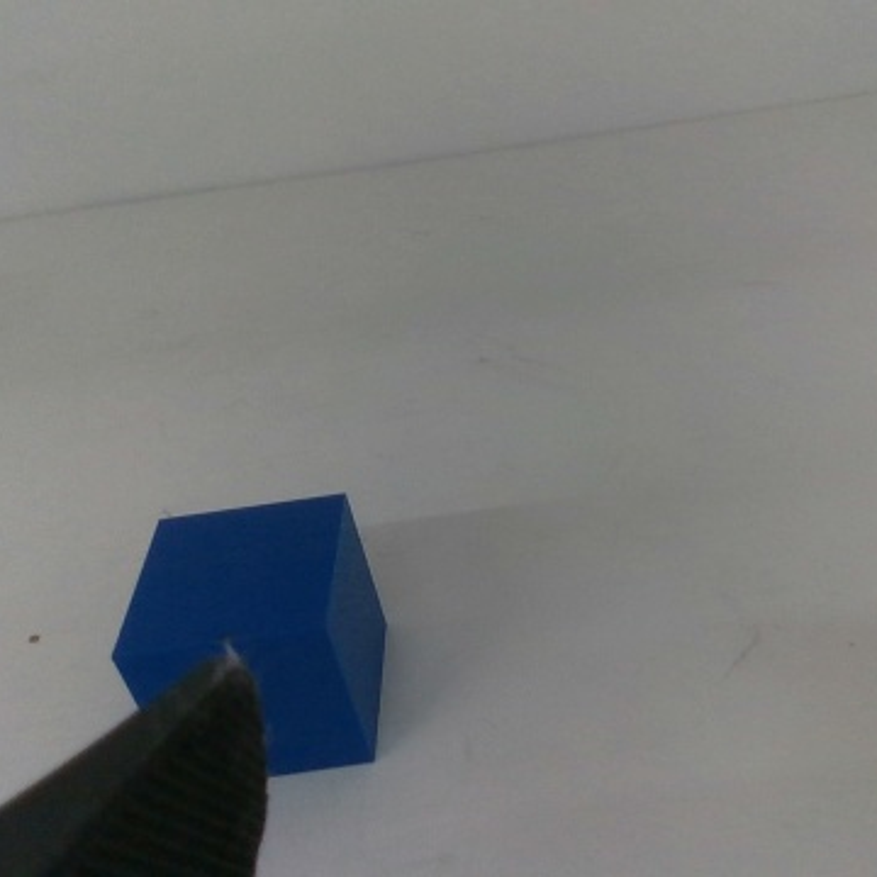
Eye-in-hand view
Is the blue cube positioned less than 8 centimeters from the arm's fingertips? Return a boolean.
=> false
